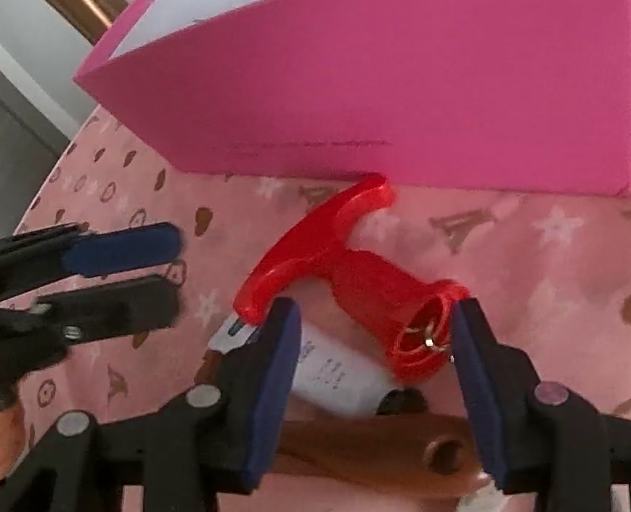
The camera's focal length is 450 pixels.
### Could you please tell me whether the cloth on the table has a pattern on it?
Yes, it does.

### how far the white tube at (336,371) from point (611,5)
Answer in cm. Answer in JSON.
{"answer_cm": 13.3}

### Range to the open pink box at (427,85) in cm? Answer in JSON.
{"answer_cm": 12.8}

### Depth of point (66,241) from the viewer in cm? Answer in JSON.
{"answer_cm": 18.7}

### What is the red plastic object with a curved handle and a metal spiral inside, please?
A corkscrew.

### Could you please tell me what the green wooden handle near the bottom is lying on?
The handle is brown, not green; it's lying on the tablecloth.

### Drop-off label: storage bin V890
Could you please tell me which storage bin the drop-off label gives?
The label gives storage bin V890.

